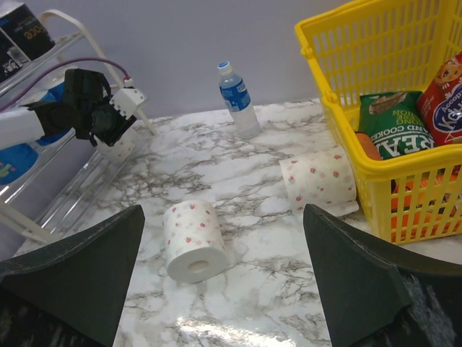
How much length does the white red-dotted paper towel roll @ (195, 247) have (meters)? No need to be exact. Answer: 0.15 m
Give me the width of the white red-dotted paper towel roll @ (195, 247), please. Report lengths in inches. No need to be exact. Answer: 4 in
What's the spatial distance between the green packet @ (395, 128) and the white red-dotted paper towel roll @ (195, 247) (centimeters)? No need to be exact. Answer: 42 cm
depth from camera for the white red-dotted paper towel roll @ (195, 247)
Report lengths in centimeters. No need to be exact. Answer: 47 cm
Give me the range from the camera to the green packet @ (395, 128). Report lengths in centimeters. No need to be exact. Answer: 52 cm
